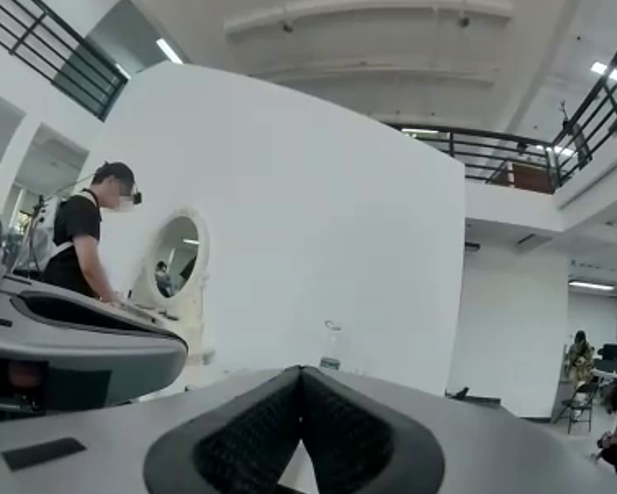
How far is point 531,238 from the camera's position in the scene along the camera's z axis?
2.529m

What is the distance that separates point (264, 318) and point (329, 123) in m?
1.231

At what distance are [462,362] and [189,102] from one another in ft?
14.094

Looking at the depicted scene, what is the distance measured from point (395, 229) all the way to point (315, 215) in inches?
16.99

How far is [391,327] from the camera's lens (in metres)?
1.085

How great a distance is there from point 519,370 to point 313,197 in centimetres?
364.1

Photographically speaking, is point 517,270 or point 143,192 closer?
point 143,192

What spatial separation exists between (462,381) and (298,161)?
3361 mm

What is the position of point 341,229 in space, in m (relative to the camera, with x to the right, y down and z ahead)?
(0.170, -0.090, 1.272)

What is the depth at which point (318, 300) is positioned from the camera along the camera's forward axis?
1.223m

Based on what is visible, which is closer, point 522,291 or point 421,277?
point 421,277

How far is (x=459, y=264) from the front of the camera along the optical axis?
1.082 m

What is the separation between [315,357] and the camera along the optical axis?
115.7 centimetres

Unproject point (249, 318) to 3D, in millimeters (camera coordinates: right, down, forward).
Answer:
(-328, 397, 1324)

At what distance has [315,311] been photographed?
1.217 meters

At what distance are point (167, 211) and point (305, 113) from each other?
1.204 m

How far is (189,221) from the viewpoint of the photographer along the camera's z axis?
1.633 m

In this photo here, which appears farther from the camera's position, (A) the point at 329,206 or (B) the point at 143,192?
(B) the point at 143,192

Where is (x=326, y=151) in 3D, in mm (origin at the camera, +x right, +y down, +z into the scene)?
(107, -569, 1411)

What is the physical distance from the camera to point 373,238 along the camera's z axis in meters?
1.212

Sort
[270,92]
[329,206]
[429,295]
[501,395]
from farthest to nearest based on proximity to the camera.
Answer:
[501,395]
[270,92]
[329,206]
[429,295]

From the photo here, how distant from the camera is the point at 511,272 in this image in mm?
2925

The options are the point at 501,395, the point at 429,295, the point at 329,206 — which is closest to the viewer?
the point at 429,295
